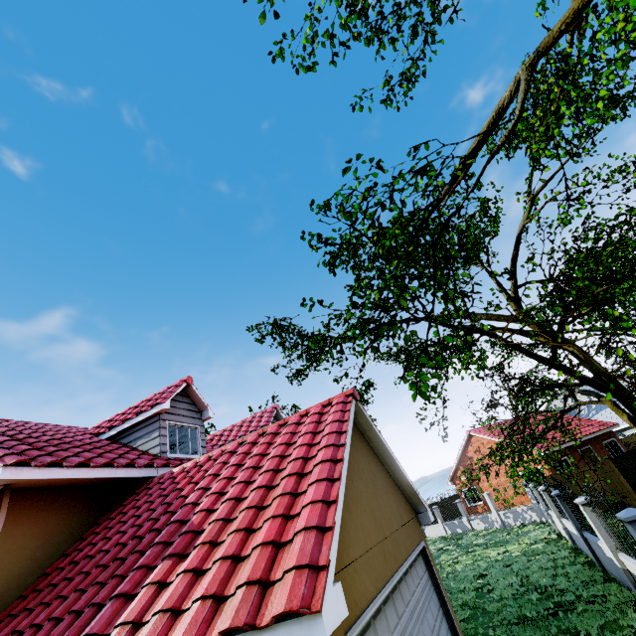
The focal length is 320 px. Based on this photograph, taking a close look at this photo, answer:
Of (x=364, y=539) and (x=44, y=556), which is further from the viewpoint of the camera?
(x=44, y=556)

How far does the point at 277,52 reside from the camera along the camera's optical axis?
688cm

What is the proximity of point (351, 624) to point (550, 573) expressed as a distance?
13.0 metres

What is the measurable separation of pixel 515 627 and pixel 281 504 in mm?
9816

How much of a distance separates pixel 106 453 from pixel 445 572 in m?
17.6

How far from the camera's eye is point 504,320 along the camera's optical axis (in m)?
12.1

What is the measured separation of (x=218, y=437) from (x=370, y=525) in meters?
13.1

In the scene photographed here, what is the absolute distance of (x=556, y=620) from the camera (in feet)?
29.9

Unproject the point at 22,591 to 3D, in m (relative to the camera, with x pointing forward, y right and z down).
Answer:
(5.59, -5.19, 4.81)

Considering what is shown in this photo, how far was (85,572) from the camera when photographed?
16.6ft

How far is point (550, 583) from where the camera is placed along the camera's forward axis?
10.9 metres

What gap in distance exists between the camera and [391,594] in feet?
15.8

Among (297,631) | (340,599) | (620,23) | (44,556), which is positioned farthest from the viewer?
(44,556)

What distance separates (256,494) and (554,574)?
528 inches

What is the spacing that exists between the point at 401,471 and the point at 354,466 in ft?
8.35

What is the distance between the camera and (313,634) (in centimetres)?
250

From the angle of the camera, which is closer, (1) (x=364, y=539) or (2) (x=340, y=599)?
(2) (x=340, y=599)

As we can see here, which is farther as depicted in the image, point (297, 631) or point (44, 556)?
point (44, 556)

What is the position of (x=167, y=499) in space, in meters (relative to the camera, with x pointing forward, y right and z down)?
(6.10, -2.89, 3.48)

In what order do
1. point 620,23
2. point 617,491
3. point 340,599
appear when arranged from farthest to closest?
point 617,491 > point 620,23 > point 340,599

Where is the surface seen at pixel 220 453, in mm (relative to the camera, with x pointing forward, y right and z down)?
(7270, -2238, 3101)

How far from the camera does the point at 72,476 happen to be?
21.4 ft

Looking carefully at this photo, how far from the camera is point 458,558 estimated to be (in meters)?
18.6
